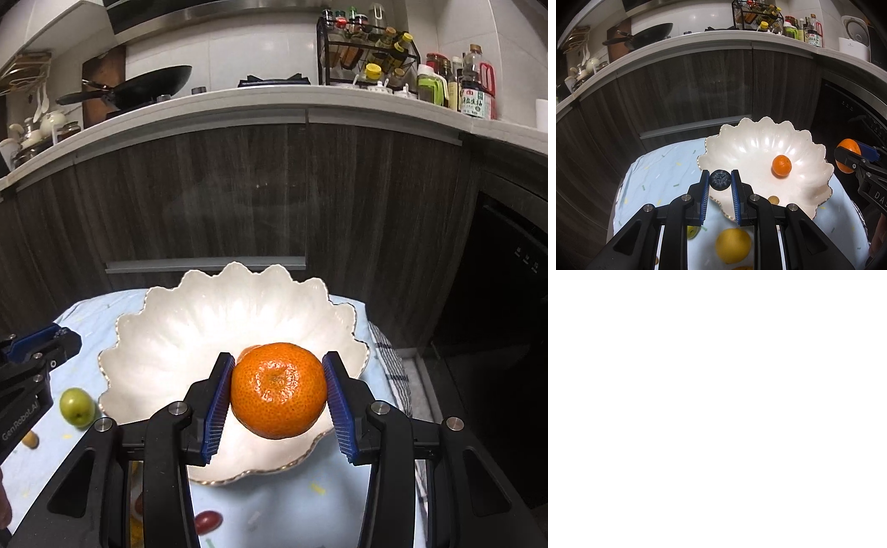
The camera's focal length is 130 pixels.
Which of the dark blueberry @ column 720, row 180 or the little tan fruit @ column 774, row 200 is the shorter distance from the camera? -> The dark blueberry.
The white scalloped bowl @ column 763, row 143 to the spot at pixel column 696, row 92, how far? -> ~0.340 m.
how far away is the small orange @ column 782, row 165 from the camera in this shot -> ~0.241 m.
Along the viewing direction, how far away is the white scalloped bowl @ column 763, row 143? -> ~0.335 m.
